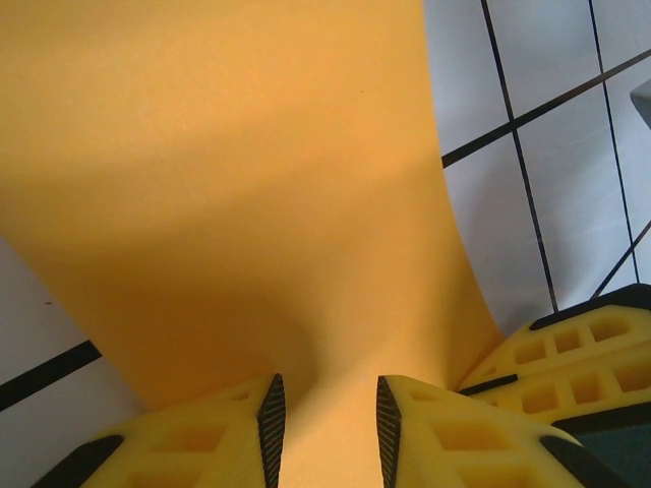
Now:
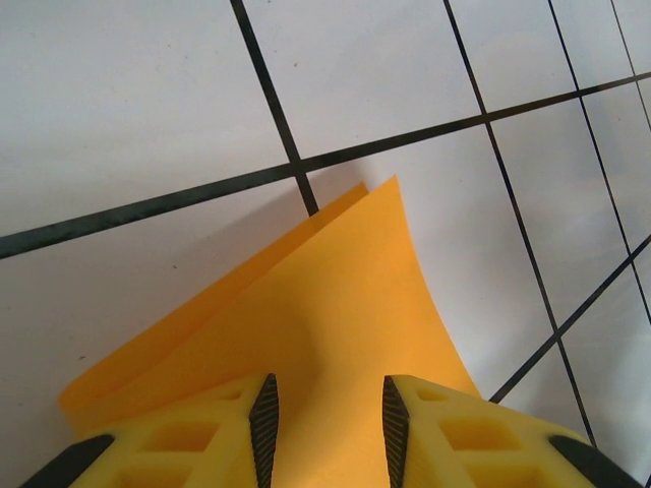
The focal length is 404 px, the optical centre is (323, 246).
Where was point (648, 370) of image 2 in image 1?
[606, 196]
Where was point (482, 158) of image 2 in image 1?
out of view
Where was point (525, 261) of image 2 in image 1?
[481, 31]
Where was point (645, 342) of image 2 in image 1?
[606, 167]
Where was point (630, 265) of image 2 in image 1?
[601, 85]
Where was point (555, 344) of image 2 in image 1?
[510, 133]
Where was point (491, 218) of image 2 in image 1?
out of view
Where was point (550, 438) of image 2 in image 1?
on the gripper
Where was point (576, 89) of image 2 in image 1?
out of view
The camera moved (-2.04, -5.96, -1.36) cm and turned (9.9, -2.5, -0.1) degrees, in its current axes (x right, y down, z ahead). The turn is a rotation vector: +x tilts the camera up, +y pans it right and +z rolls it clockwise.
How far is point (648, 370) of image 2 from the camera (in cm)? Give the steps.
Match in image 1: (606, 196)
Lens distortion: small
Without the rotation = (606, 196) rotated by (-9.9, 2.5, 0.1) degrees = (631, 266)
Parallax in y = 266 − 370 = -104 px
Pixels from centre = 266 − 246 = 20 px
Depth = (focal length × move down − pixels from centre × move ahead) ÷ parallax = (404 × (-5.96) − 20 × (-1.36)) ÷ (-104) = (-2407.84 − (-27.2)) ÷ (-104) = -2380.64 ÷ (-104) = 22.9 cm
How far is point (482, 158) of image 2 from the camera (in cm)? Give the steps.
Match in image 1: out of view, so can't triangulate
Estimated depth ≈ 16.4 cm
